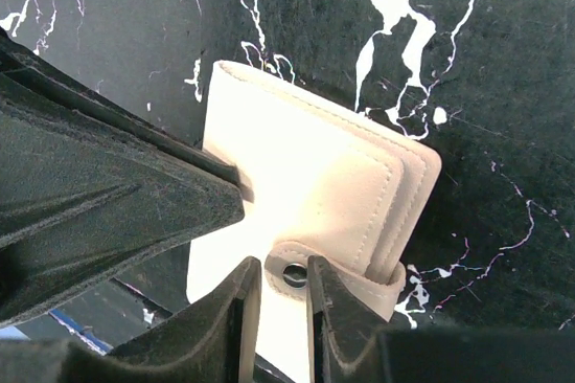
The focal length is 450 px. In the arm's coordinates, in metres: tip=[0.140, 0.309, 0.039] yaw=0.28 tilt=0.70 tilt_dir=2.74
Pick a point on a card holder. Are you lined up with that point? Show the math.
Card holder: pixel (321, 166)
Spot straight below the gripper: (290, 259)
Gap right in the picture ~ 0.009 m
Gap up in the picture ~ 0.033 m
Picture right, in the arm's axes = (cos(yaw), sin(yaw)) = (cos(0.28), sin(0.28)) = (0.961, 0.276)
Picture up, in the arm's axes = (-sin(yaw), cos(yaw)) = (-0.276, 0.961)
Move = gap right * picture right + gap up * picture up = 0.009 * (0.961, 0.276) + 0.033 * (-0.276, 0.961) = (0.000, 0.034) m
Goal = tip + move = (0.140, 0.309) + (0.000, 0.034) = (0.140, 0.343) m
Distance to move = sqrt(0.000**2 + 0.034**2) = 0.034 m
Lined up (within 0.02 m)? 0.034 >= 0.02, so no
